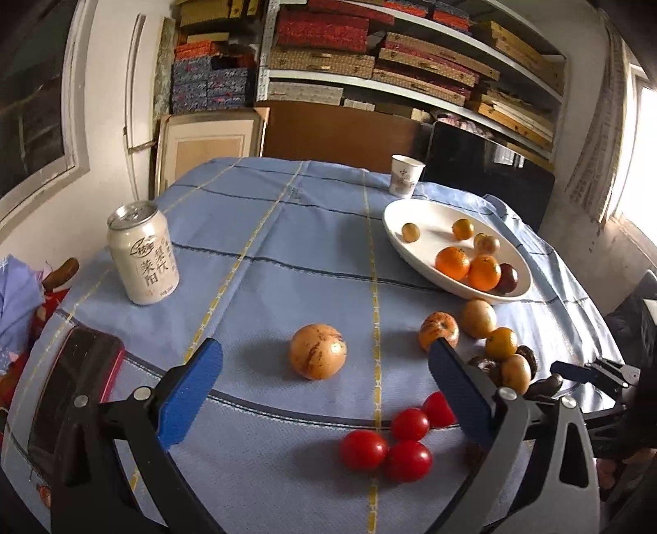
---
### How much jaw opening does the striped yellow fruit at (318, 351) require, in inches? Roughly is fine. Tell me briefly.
Approximately 2 inches.

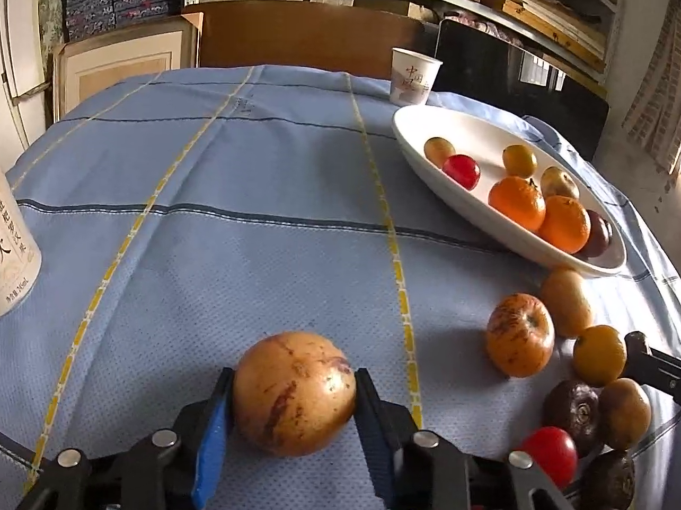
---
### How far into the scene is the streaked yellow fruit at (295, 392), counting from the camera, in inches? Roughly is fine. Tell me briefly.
4 inches.

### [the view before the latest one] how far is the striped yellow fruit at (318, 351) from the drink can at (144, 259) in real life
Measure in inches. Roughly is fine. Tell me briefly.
Estimated: 7 inches.

